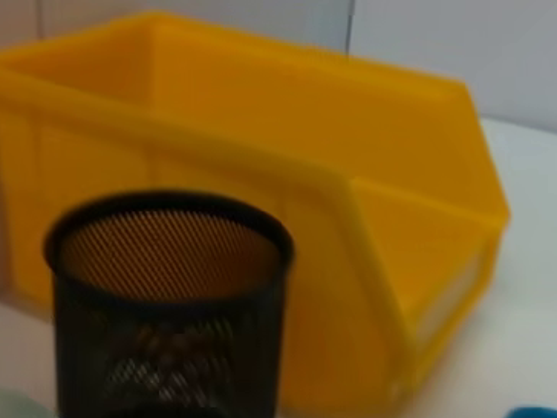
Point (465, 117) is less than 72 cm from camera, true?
Yes.
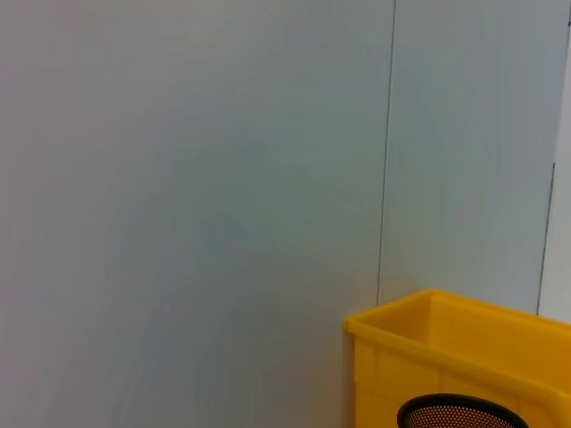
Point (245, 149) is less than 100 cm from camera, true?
Yes.
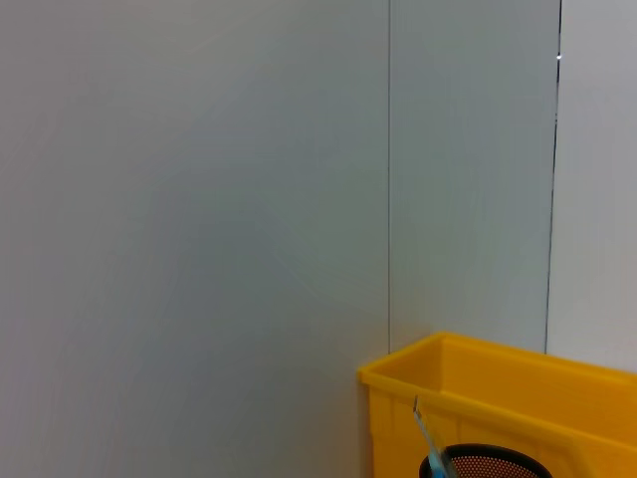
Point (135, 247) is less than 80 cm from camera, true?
Yes.
